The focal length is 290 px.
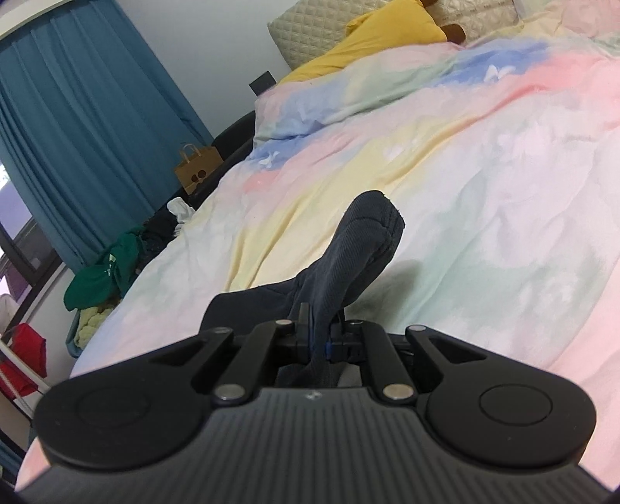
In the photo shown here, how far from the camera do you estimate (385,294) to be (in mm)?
215

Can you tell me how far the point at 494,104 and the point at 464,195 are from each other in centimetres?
19.6

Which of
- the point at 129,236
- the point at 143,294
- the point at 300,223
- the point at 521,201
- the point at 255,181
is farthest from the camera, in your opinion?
the point at 129,236

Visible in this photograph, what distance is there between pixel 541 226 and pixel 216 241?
456 millimetres

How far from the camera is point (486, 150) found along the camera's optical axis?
26.5 cm

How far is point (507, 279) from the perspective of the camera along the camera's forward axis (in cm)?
16.3

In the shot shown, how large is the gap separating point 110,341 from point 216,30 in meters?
1.71

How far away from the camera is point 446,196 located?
0.848ft

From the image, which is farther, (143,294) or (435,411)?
(143,294)

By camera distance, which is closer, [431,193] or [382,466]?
[382,466]

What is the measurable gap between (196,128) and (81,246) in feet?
3.85

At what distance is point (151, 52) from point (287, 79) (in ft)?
5.15

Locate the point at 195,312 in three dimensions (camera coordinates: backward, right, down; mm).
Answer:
(-333, -152, 87)

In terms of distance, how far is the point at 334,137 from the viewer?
1.821 feet

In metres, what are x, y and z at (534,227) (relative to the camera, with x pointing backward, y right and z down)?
(-0.174, 0.167, -0.012)

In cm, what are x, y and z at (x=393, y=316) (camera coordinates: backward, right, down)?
(-19.8, 5.5, 5.3)

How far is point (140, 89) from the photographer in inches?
60.66

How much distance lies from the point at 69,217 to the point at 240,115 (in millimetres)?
1259

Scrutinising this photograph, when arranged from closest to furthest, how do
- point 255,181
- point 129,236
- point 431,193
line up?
point 431,193
point 255,181
point 129,236

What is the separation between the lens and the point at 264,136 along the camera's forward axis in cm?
91.5

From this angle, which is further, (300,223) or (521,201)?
(300,223)

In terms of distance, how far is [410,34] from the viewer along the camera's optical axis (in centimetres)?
72.7

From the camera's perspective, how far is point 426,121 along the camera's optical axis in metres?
0.38
